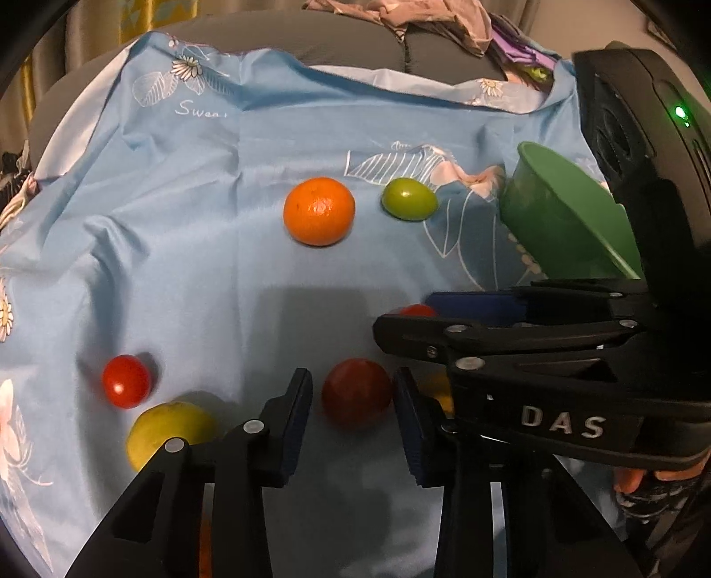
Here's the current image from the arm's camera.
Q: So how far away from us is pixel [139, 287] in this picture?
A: Measured from the camera, pixel [139, 287] is 140 mm away.
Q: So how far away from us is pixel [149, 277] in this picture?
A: Measured from the camera, pixel [149, 277] is 146 mm away.
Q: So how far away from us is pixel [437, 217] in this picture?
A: Measured from the camera, pixel [437, 217] is 208 mm away.
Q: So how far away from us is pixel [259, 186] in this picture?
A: Measured from the camera, pixel [259, 186] is 176 mm away.
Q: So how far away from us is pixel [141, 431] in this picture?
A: Measured from the camera, pixel [141, 431] is 76 mm away.
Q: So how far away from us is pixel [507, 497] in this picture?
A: Measured from the camera, pixel [507, 497] is 56 mm away.
